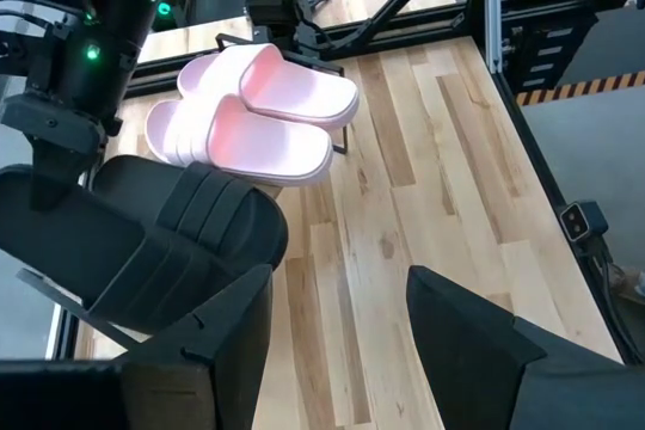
Question: Tell me the distance between the camera and the pale pink slide at column 287, row 91.
a) 0.88 m
b) 0.50 m
Answer: b

Question: Move the end effector until it points at the pale pink slide at column 287, row 91 — how far in each direction, sideways and vertical?
a) 0.04 m right; 0.04 m up
b) 0.04 m left; 0.04 m up
c) 0.04 m left; 0.04 m down
d) 0.04 m right; 0.04 m down
Answer: b

Question: How far forward of the tool tip is the black slide at column 191, row 198, along the tool axis?
a) 0.15 m
b) 0.31 m
Answer: b

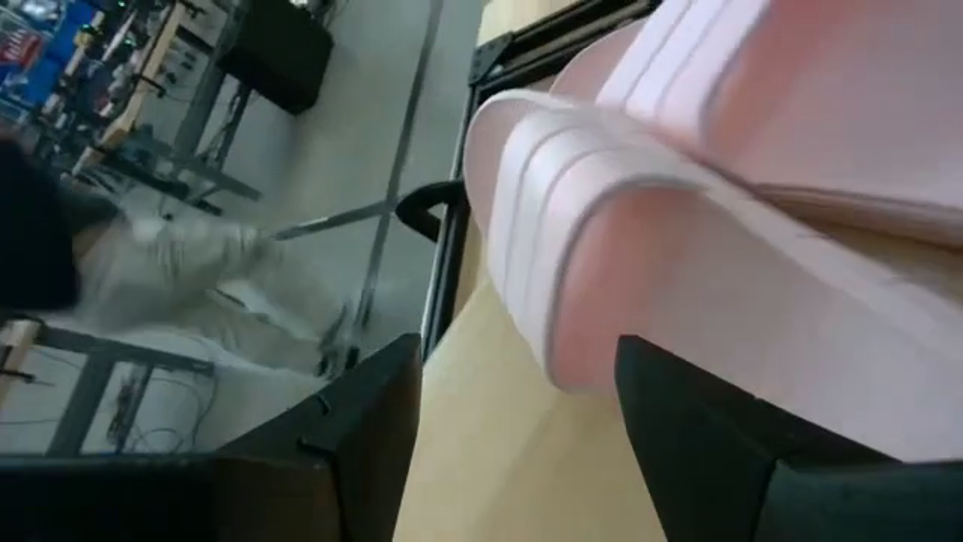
Question: Tell me the distance between the camera and the pale pink slide at column 801, row 91.
a) 0.19 m
b) 0.31 m
Answer: a

Question: Move the end effector until it points at the pale pink slide at column 801, row 91 — how far in each direction, sideways and vertical?
a) 0.11 m right; 0.06 m up
b) 0.11 m left; 0.06 m down
c) 0.11 m right; 0.06 m down
d) 0.11 m left; 0.06 m up
Answer: a

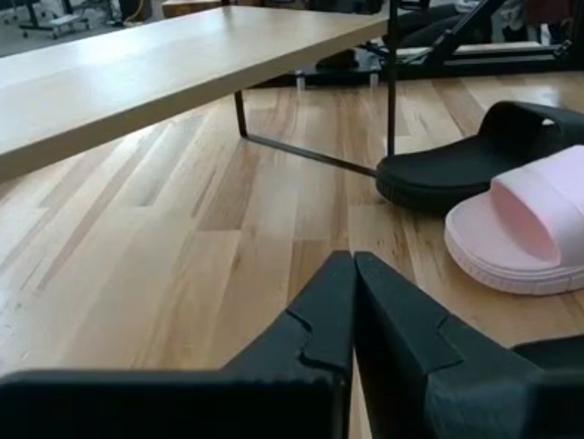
Question: Tell me the distance between the camera and the black slide at column 426, row 180.
a) 0.39 m
b) 0.21 m
c) 0.06 m
d) 0.11 m
Answer: a

